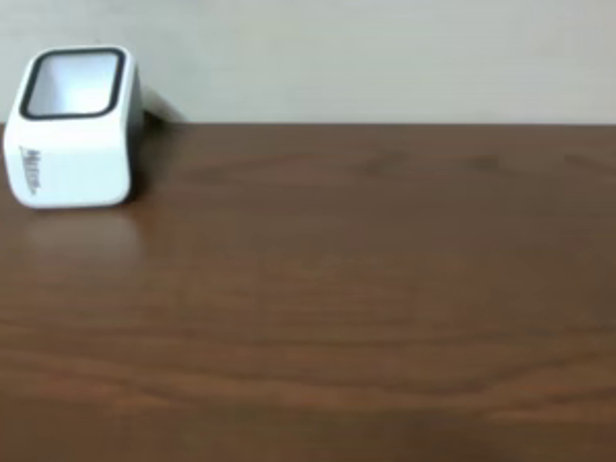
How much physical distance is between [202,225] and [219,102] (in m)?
0.177

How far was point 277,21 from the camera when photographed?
0.557m

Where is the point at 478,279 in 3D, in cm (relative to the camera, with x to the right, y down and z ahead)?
(10.2, 2.9, 40.3)

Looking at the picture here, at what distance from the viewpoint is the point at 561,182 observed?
1.652ft

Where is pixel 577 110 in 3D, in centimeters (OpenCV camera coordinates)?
(23.4, -10.5, 58.2)

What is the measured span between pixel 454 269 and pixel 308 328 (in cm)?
10.5

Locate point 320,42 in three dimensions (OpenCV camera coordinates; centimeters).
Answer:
(1.0, -16.0, 56.5)

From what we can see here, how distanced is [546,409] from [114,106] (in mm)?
339

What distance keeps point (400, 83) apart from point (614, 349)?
30.8 cm

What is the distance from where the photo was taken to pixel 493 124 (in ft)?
1.953

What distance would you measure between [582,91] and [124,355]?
0.438 meters

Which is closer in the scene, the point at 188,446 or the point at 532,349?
the point at 188,446

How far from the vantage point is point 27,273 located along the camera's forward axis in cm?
42.0

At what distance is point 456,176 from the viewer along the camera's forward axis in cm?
51.4

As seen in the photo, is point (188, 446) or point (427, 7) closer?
point (188, 446)

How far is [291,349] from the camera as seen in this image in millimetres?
356

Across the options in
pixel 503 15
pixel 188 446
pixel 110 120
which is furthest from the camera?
pixel 503 15

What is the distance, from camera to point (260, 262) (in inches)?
16.69

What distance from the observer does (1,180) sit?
0.530m

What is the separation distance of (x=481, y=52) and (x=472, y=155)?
90 millimetres

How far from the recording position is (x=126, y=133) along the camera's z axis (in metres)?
0.464

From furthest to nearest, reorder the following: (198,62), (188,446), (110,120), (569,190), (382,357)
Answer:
(198,62) > (569,190) > (110,120) > (382,357) > (188,446)
